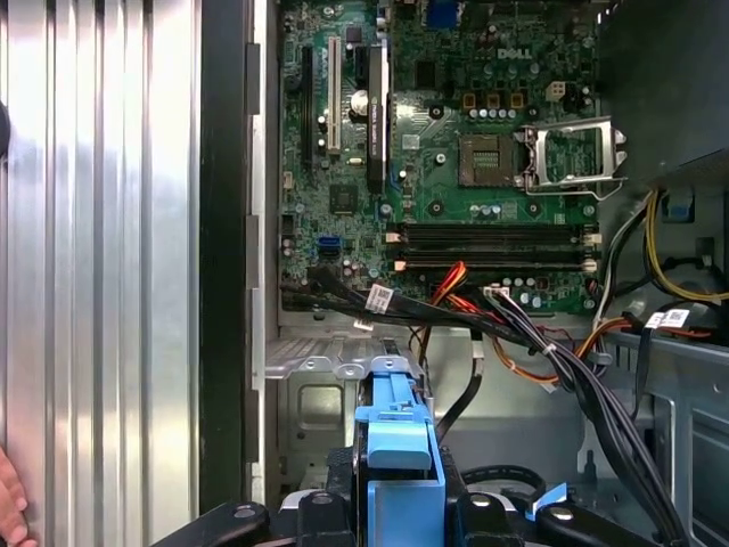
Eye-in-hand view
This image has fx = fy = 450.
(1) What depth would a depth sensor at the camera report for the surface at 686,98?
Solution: 262 millimetres
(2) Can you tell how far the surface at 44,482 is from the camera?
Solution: 365 millimetres
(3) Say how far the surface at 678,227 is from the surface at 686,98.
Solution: 130 millimetres
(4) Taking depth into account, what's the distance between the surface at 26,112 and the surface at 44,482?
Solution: 303 millimetres
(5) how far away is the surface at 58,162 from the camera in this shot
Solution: 364 millimetres
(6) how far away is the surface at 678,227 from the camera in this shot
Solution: 356 millimetres
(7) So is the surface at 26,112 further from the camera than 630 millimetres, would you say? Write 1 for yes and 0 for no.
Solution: 0
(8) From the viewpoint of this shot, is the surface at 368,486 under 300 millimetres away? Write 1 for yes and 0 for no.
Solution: 1
